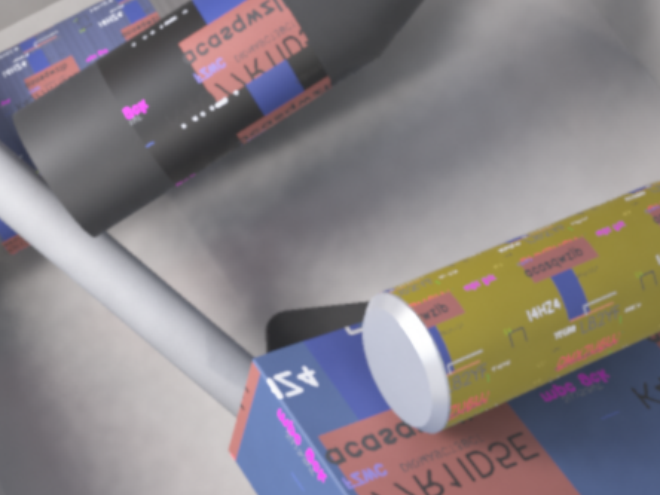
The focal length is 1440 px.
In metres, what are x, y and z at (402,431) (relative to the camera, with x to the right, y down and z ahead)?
(0.026, 0.067, 0.519)

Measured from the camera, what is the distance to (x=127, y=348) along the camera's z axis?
697 millimetres

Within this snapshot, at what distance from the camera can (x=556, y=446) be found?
0.530m

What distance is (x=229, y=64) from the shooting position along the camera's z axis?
1.832 feet

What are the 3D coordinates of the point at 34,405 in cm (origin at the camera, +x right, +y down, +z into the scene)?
(-14.2, 7.6, 68.9)

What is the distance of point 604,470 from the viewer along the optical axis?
52.7cm

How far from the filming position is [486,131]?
727 mm

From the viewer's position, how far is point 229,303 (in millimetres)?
701

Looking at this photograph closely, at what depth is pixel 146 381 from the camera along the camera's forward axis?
68.8 cm

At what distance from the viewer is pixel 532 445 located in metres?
0.528

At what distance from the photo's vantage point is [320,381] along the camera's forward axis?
1.732ft

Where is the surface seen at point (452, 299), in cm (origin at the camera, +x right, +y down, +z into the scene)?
(4.2, 1.8, 49.4)
